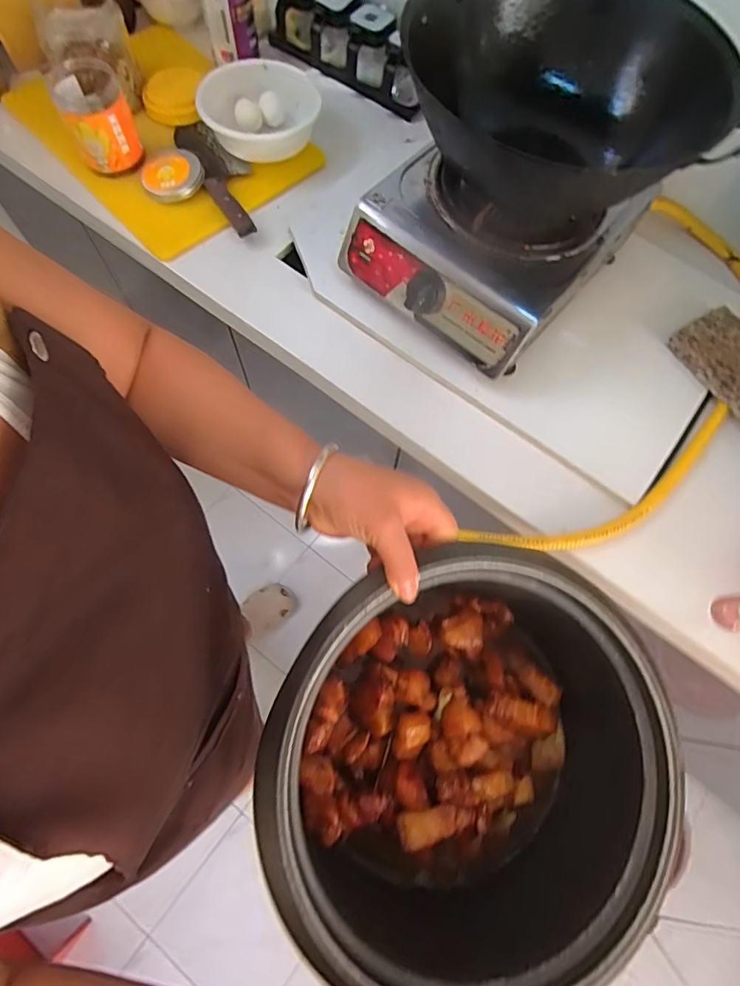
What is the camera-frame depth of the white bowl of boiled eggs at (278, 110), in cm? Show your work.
Edge pixels: (195, 107), (321, 107)
Real span across the line of sight ≈ 20.2 cm
Apparent span = 321 - 195 = 126 px
Focal length ≈ 500 px
Distance = focal length * real span / apparent span = 500 * 20.2 / 126 = 80.2 cm
